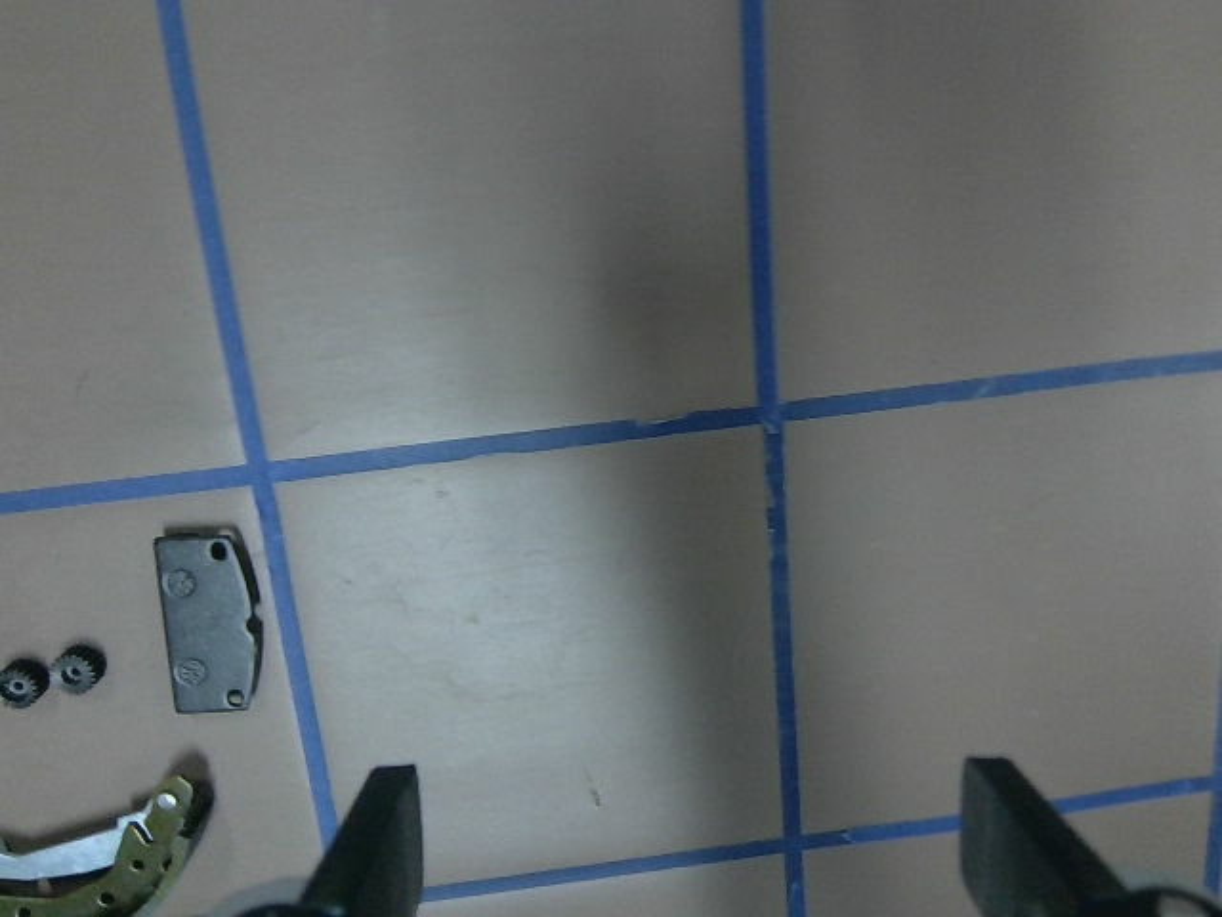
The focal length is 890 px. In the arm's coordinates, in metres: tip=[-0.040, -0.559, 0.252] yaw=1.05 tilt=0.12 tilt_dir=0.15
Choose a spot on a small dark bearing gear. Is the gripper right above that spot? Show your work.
Small dark bearing gear: pixel (23, 679)
Spot straight below the gripper: (604, 468)
Error right in the image ≈ -0.280 m
Error up in the image ≈ -0.090 m
Image right, in the arm's axes = (cos(yaw), sin(yaw)) = (cos(1.05), sin(1.05)) = (0.498, 0.867)
Image up, in the arm's axes = (-sin(yaw), cos(yaw)) = (-0.867, 0.498)
Move = error right × image right + error up × image up = -0.280 × (0.498, 0.867) + (-0.090) × (-0.867, 0.498) = (-0.061, -0.288) m
Target = tip + move = (-0.040, -0.559) + (-0.061, -0.288) = (-0.101, -0.847) m
Length of the move = √((-0.061)² + (-0.288)²) = 0.294 m
Lined up (within 0.02 m)? 0.294 ≥ 0.02, so no
